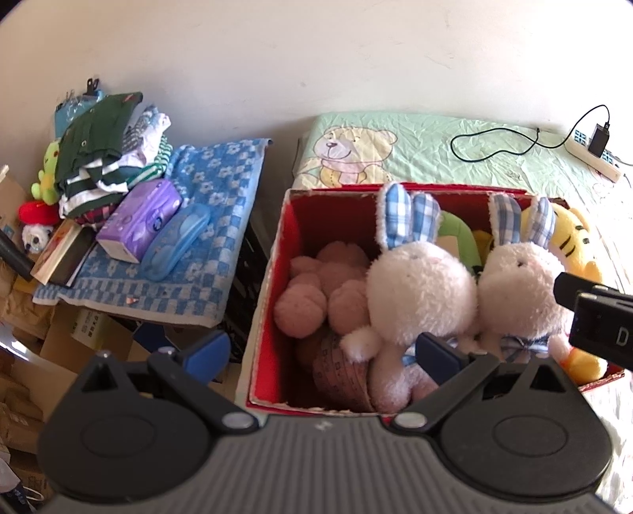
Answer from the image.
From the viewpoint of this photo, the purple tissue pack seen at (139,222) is 0.411 m away.
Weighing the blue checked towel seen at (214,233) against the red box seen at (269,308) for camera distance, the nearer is the red box.
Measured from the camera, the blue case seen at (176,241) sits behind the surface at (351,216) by 0.130 m.
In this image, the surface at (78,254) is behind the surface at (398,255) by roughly 0.282 m.
